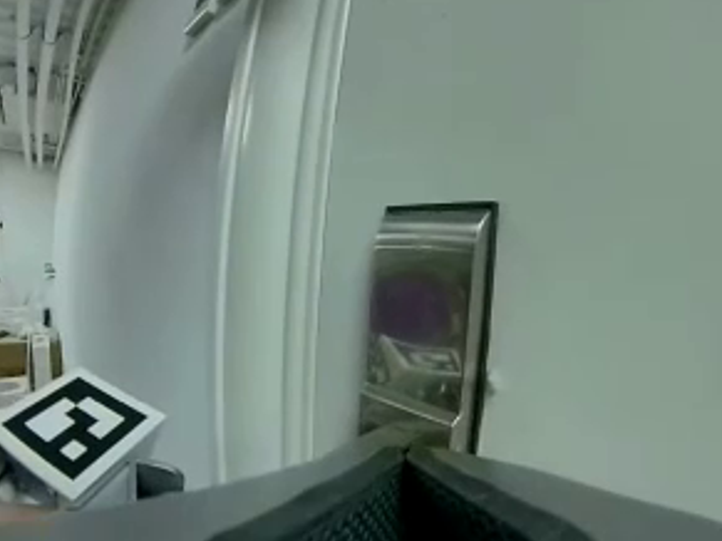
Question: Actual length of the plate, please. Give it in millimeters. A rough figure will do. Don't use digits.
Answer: One hundred sixteen millimetres

